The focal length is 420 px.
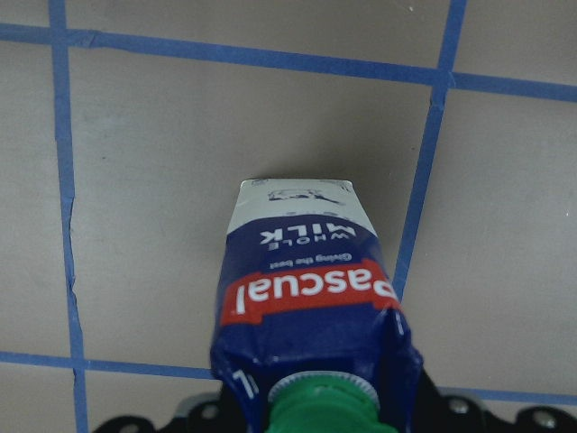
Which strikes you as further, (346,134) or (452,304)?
(452,304)

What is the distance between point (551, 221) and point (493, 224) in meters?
0.04

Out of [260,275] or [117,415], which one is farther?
[117,415]

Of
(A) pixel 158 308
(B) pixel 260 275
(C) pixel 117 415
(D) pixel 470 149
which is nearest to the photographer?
(B) pixel 260 275

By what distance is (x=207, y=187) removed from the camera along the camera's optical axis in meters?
0.28

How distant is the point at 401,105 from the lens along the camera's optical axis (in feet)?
0.87

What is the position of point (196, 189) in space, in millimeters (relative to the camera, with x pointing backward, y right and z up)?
(-283, -66, 16)

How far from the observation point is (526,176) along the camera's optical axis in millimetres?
283

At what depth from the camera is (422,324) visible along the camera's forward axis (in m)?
0.32

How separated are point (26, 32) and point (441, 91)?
0.26 m

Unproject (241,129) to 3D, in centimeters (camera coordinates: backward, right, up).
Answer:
(-27.0, -3.4, 5.5)

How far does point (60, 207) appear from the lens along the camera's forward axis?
0.938 feet

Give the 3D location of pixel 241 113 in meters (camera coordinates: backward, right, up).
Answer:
(-0.267, -0.034, 0.064)

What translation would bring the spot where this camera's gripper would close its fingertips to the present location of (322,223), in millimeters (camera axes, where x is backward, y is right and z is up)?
(-8, 1, 56)

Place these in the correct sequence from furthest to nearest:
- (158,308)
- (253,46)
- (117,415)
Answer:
1. (117,415)
2. (158,308)
3. (253,46)

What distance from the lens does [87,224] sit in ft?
0.95

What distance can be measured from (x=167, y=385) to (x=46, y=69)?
0.25 m

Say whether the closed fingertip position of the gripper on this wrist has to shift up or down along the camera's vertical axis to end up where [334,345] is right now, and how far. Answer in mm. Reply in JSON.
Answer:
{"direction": "up", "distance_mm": 24}

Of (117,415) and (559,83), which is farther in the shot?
(117,415)

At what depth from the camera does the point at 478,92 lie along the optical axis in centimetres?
26.4

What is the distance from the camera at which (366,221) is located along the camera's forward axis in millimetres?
200

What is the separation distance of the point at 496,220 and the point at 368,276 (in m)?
0.20

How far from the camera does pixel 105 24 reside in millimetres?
249

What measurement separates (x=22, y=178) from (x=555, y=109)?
354mm

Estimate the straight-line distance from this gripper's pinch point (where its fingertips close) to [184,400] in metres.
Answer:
0.22

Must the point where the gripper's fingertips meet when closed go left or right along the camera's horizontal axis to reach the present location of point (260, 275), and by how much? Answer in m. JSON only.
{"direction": "left", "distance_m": 0.022}

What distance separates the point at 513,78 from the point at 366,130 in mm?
97
